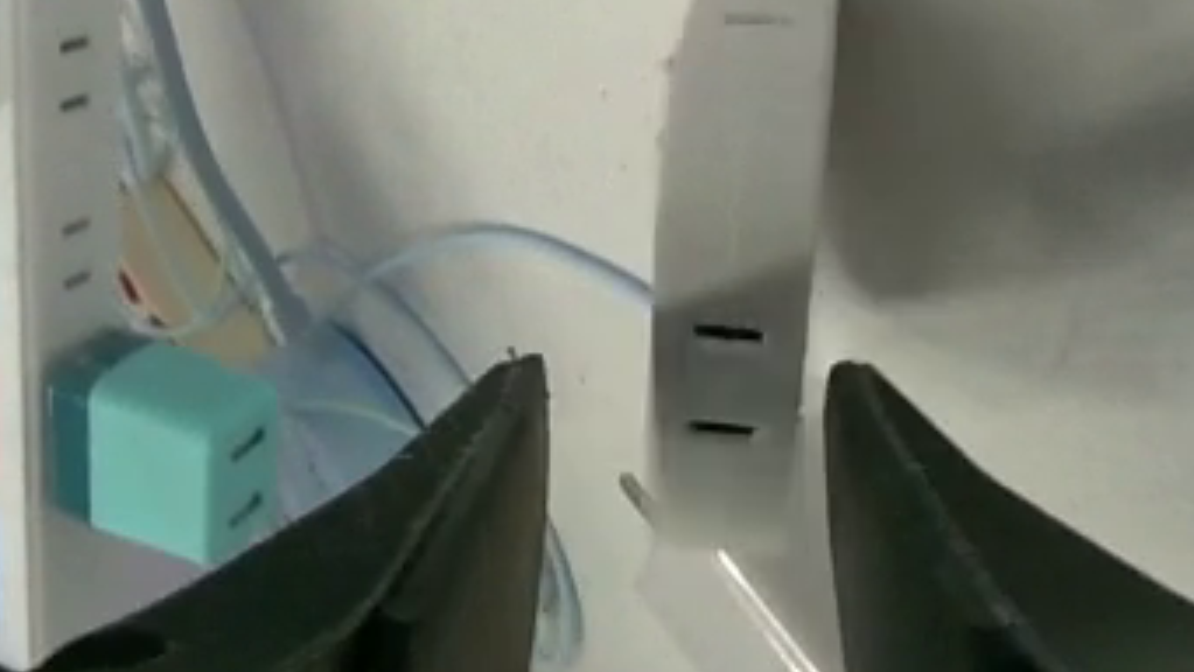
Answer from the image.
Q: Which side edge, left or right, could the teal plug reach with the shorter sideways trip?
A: left
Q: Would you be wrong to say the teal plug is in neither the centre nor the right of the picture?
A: no
